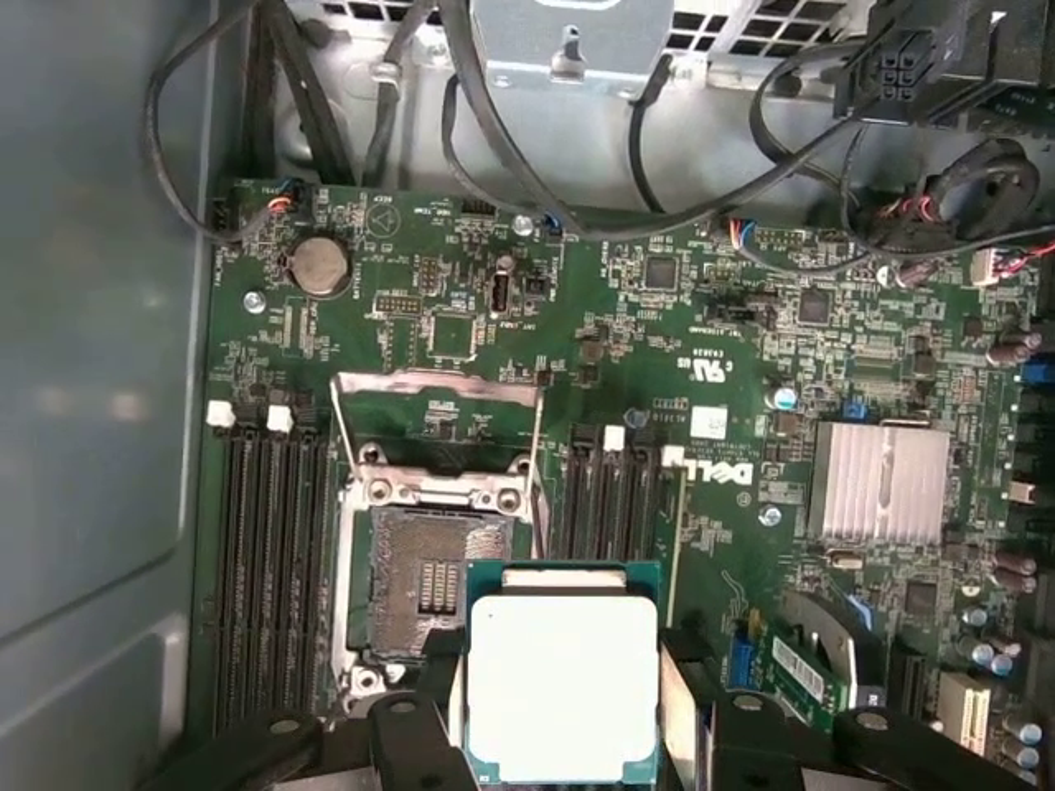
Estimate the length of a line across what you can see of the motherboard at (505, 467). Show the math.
True span ≈ 30.7 cm
Edges: (201, 461), (1010, 478)
Apparent span = sqrt((1010 - 201)^2 + (478 - 461)^2) = 809 px
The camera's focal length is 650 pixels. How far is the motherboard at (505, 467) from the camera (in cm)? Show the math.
Distance from the camera = focal length * true span / apparent span = 650 * 30.7 / 809 = 24.7 cm
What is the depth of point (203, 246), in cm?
23.2
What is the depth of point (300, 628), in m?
0.24
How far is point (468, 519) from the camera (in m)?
0.24
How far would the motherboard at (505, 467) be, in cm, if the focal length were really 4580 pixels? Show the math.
Distance from the camera = focal length * true span / apparent span = 4580 * 30.7 / 809 = 173.8 cm
